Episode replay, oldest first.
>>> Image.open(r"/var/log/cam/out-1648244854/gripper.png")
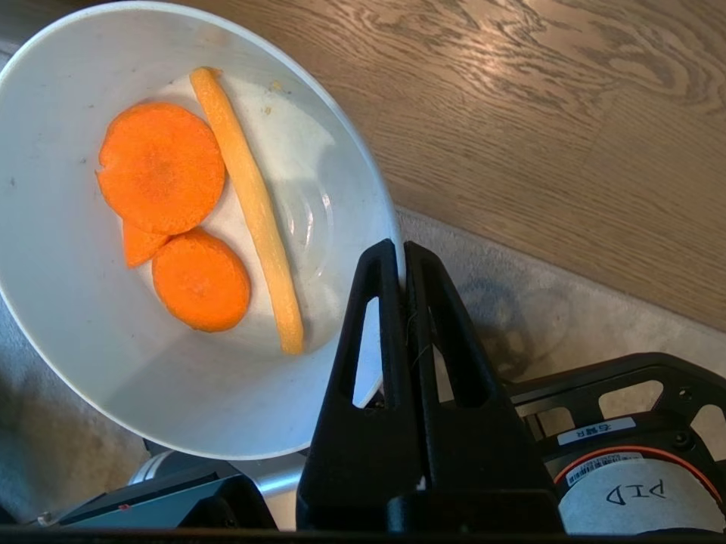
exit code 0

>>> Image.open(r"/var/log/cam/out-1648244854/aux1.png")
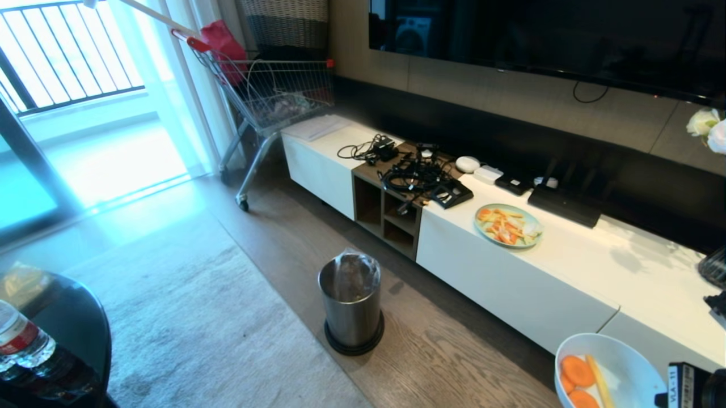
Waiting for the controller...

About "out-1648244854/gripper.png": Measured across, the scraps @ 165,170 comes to 4.0 centimeters.
